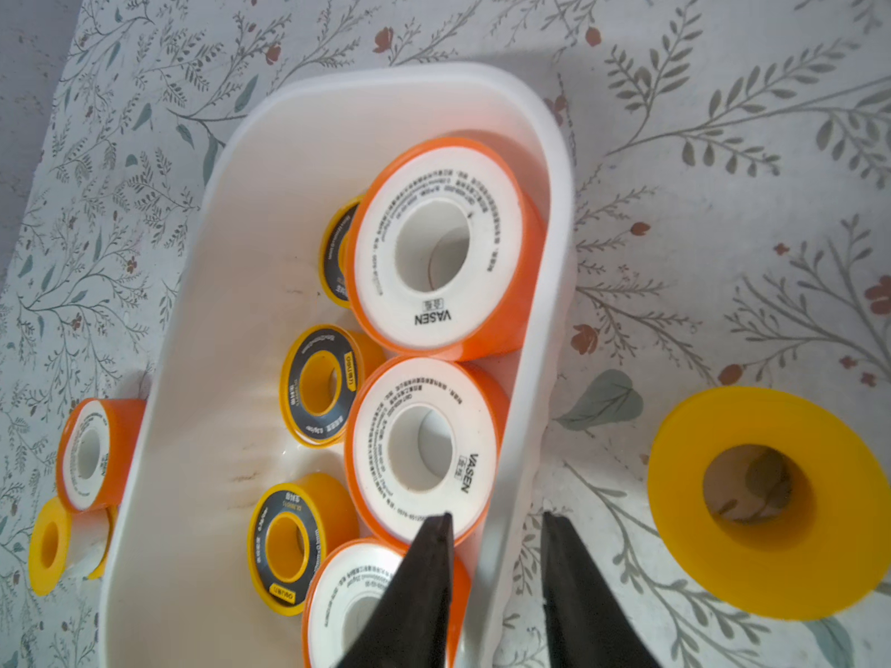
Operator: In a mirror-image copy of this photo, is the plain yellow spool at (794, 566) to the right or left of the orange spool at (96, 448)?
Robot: left
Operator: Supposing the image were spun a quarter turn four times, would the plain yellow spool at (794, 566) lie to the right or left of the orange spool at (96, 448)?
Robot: right
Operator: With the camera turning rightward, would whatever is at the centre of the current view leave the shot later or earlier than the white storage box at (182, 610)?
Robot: later
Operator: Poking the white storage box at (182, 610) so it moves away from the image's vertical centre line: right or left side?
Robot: right
